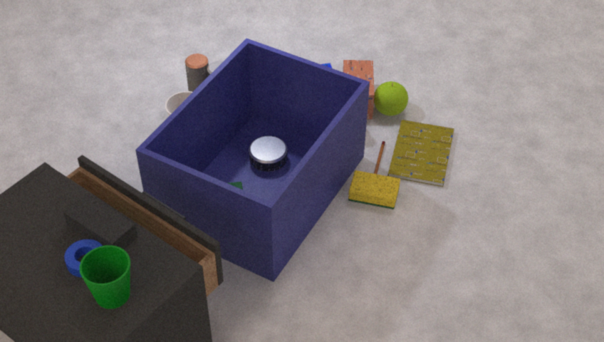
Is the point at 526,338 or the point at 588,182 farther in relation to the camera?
the point at 588,182

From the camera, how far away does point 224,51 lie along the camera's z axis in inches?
85.91

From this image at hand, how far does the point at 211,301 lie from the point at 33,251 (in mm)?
388

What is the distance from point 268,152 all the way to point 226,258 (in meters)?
0.284

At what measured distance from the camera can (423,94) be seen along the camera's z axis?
2.069 m

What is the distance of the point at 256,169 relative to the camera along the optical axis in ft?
6.186

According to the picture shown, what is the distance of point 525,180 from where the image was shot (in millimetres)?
1870

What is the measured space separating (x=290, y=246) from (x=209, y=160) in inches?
12.63

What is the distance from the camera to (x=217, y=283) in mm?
1488

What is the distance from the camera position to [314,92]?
1.848 m

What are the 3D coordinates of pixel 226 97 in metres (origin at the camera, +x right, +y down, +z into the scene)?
(-0.163, -0.160, 1.853)

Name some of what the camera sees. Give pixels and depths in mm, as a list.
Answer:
- can [268, 154]: 1870 mm
- sponge [374, 189]: 1805 mm

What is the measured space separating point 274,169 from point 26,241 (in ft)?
2.064

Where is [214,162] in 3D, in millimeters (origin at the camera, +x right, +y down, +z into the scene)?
(-195, -20, 1902)

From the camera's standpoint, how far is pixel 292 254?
1.718 meters

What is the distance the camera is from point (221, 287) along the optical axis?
5.469 ft

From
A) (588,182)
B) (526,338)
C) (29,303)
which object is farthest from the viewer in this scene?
(588,182)

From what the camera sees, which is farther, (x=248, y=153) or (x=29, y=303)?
(x=248, y=153)
